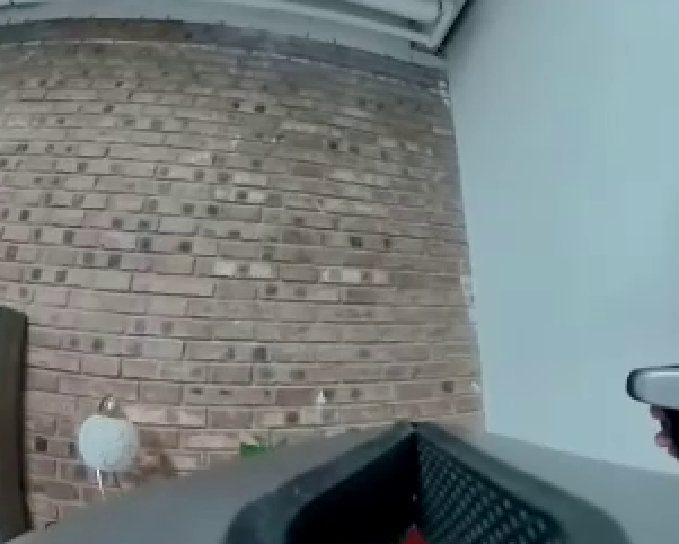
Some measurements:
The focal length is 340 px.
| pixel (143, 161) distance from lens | 1063 mm |
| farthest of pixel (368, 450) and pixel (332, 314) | pixel (332, 314) |
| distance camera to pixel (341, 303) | 1060 mm |
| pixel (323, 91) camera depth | 1276 mm |
